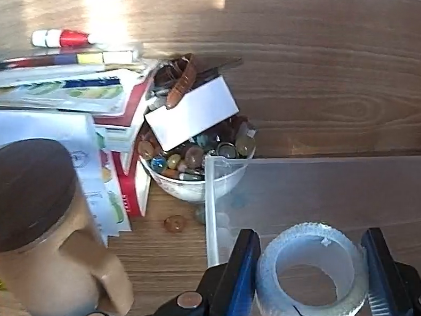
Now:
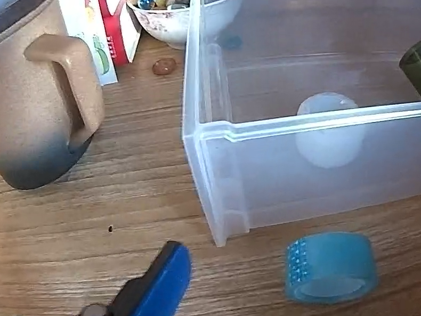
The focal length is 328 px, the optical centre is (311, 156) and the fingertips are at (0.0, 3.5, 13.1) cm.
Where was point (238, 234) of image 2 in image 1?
out of view
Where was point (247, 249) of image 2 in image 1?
out of view
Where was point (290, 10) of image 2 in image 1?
[294, 187]
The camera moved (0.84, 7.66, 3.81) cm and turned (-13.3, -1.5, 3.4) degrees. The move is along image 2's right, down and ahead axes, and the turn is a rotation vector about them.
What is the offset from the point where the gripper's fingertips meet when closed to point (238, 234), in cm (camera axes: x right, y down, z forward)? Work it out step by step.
Same point in image 1: out of view, so can't triangulate
Depth by eye ≈ 15.9 cm
Right of the camera ≈ -3.7 cm
Down from the camera ≈ 4.0 cm
From the fingertips = (right, down, depth) - fingertips = (-3.7, 4.0, 15.9) - (0.0, 3.5, 13.1) = (-3.7, 0.5, 2.8) cm
Between the fingers? no
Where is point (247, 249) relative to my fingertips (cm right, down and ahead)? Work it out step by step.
Same point in image 1: out of view, so can't triangulate
Depth by eye ≈ 15.5 cm
Right of the camera ≈ -3.1 cm
Down from the camera ≈ 4.6 cm
From the fingertips = (right, down, depth) - fingertips = (-3.1, 4.6, 15.5) - (0.0, 3.5, 13.1) = (-3.1, 1.1, 2.4) cm
Between the fingers? no
